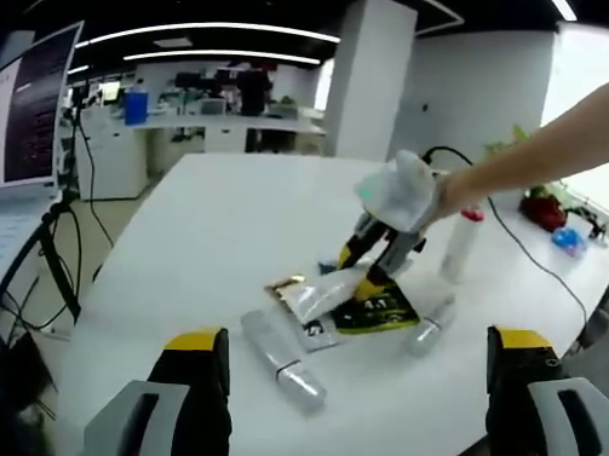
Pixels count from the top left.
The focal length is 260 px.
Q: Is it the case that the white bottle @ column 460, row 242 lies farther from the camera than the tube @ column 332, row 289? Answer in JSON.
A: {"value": true}
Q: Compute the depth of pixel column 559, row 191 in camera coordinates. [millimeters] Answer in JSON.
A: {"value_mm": 911}
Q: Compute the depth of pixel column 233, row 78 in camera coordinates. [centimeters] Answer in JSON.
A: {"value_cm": 421.7}
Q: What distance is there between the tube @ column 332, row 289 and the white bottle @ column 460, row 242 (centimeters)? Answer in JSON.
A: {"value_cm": 23.4}
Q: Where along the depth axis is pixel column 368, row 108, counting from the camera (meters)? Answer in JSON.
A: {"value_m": 2.651}
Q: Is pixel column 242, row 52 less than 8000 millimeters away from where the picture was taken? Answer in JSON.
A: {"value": true}
